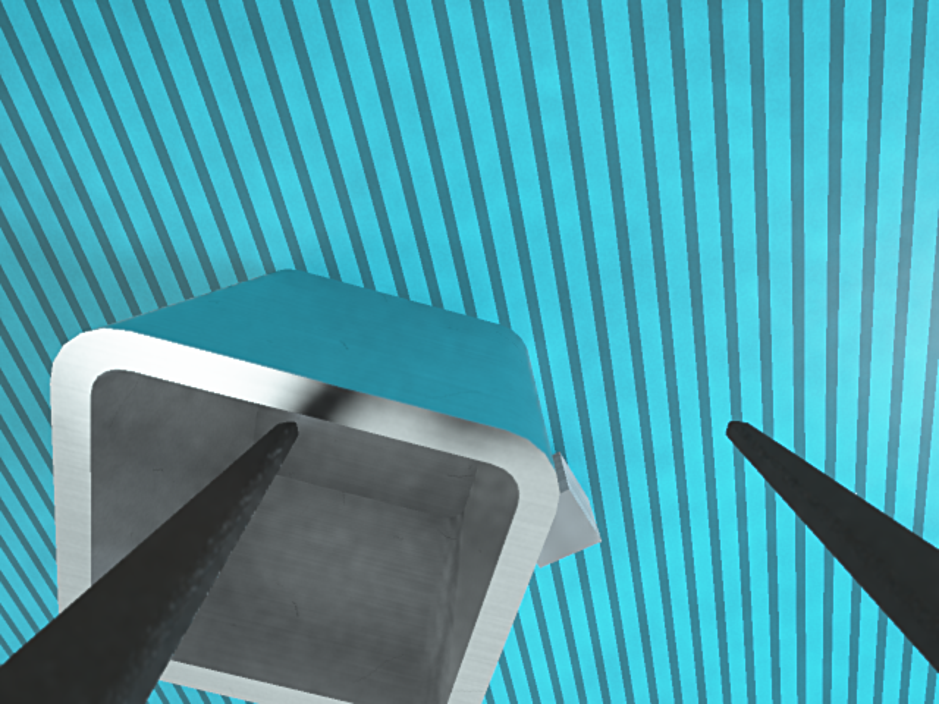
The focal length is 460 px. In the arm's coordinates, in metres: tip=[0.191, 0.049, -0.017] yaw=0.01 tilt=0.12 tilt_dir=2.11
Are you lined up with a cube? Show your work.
Cube: at (568, 518)
Going straight down, the gripper lands at: (507, 365)
Offset right in the picture ≈ 0.020 m
Offset up in the picture ≈ -0.042 m
Picture right, in the arm's axes = (cos(yaw), sin(yaw)) = (cos(0.01), sin(0.01)) = (1.000, 0.010)
Picture up, in the arm's axes = (-sin(yaw), cos(yaw)) = (-0.010, 1.000)
Move = offset right · picture right + offset up · picture up = 0.020 · (1.000, 0.010) + (-0.042) · (-0.010, 1.000) = (0.020, -0.042) m
New position = tip + move = (0.191, 0.049) + (0.020, -0.042) = (0.211, 0.007) m
Distance to move = √(0.020² + (-0.042)²) = 0.047 m
Lined up (within 0.02 m)? 0.047 ≥ 0.02, so no
